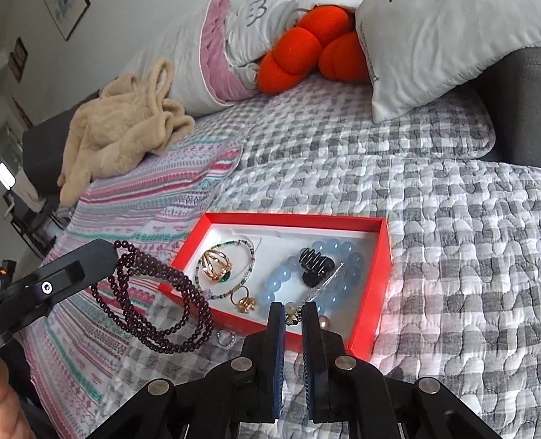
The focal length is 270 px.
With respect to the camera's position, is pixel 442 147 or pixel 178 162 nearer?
pixel 442 147

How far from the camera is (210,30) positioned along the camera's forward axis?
75.0 centimetres

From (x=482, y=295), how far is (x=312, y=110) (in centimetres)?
46.6

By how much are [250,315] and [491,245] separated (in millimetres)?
208

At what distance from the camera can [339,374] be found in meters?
0.069

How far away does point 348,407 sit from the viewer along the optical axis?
0.060m

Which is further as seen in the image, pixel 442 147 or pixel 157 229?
pixel 157 229

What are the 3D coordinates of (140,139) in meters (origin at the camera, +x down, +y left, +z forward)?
(-0.251, 0.403, 0.740)

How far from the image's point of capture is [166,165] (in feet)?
2.290

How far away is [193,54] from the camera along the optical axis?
0.760 m

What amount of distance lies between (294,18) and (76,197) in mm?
1244

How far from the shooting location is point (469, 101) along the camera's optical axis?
331 millimetres

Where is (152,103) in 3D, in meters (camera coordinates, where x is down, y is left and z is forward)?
(-0.377, 0.382, 0.754)

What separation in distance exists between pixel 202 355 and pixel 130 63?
4.588ft

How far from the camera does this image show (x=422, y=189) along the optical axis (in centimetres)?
24.6

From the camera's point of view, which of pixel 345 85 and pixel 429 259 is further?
pixel 345 85

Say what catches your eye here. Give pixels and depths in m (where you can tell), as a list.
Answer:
- shallow red cardboard box [384,262]
- small gold-and-pearl trinket [290,313]
- dark garnet bead strand [157,292]
- grey-and-white checked quilt [479,226]: 0.187 m

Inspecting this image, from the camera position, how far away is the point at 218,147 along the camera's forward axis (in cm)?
63.9
